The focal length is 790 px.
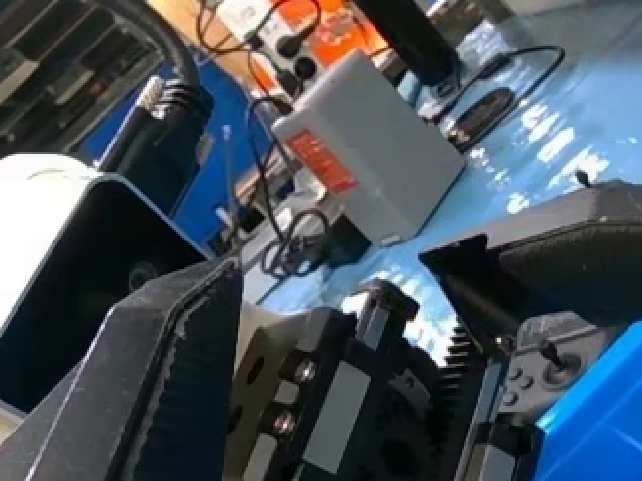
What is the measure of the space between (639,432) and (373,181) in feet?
1.668

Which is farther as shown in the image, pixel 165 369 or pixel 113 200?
pixel 113 200

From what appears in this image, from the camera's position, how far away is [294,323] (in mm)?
155

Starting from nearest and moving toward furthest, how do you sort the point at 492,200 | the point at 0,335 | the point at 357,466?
the point at 0,335, the point at 357,466, the point at 492,200

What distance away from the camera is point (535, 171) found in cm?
70.0

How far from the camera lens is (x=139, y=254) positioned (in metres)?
0.141

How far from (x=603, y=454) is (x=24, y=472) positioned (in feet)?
0.913

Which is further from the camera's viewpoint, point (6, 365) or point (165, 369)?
point (6, 365)

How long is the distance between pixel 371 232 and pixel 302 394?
70.8 centimetres

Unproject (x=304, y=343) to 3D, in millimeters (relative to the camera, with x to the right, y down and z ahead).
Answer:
(-3, 19, 149)

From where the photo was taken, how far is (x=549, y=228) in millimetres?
132

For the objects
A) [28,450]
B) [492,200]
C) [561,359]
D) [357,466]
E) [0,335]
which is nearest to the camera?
[28,450]

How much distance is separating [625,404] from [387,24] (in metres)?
0.994

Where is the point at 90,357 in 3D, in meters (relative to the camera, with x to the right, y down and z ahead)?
(-0.022, 0.011, 0.077)

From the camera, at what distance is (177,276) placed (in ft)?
0.332

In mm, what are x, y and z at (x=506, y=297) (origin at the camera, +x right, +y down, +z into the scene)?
(35, 11, 147)

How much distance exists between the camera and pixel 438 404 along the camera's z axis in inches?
6.36

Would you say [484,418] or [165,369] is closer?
[165,369]

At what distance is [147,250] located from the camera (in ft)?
0.466

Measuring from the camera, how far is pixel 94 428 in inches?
2.69

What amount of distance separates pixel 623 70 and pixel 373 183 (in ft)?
0.865

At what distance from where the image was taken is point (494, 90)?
3.181 ft

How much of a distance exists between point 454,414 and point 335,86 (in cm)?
64.3
